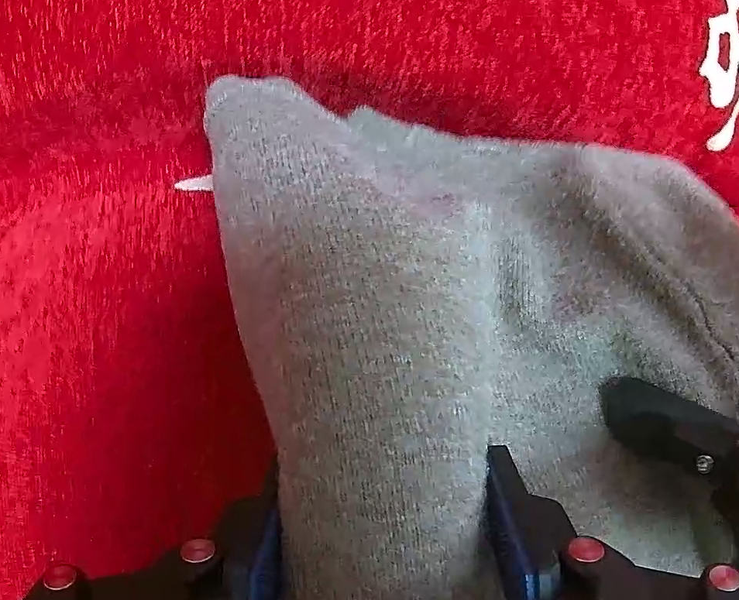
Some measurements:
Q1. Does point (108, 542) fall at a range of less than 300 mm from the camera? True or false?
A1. true

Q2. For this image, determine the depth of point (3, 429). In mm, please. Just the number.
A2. 143

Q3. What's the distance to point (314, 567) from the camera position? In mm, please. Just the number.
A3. 78

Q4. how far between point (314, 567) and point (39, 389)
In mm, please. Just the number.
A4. 147

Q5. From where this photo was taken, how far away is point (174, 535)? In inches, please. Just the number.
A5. 5.2

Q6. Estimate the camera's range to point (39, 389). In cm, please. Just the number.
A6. 15.7

